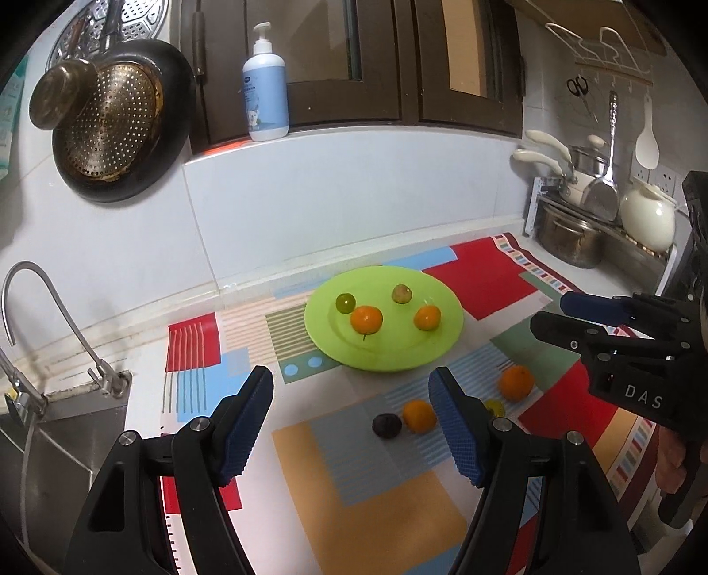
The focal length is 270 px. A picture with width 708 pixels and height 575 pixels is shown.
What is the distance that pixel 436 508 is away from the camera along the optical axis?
17.5 centimetres

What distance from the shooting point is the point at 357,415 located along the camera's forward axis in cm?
26.4

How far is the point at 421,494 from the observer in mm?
189

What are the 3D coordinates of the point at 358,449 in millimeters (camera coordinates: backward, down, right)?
(-232, 143, 7)

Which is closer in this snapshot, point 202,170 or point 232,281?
point 202,170

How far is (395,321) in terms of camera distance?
36.9 cm

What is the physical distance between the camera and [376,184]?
402mm

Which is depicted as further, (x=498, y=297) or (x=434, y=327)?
(x=498, y=297)

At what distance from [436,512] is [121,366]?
0.480 meters

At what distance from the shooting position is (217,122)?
307mm

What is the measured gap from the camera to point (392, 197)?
1.397ft

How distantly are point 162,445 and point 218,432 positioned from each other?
0.074 feet

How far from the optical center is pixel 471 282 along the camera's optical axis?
1.438 ft

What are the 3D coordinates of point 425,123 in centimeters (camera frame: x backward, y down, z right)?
(-42.8, -34.1, 14.3)

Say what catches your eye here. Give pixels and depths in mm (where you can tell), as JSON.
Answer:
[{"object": "pan", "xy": [114, 133]}, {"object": "rack", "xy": [621, 235]}, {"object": "green plate", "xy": [447, 337], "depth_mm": 323}, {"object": "pump bottle", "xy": [265, 89], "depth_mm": 263}, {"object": "dark plum", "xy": [386, 425], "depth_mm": 231}]

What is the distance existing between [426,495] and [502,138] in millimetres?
657

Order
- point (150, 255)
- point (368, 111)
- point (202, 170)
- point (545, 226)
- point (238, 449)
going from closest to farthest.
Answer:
1. point (238, 449)
2. point (202, 170)
3. point (150, 255)
4. point (368, 111)
5. point (545, 226)

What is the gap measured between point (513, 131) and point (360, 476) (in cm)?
78.1
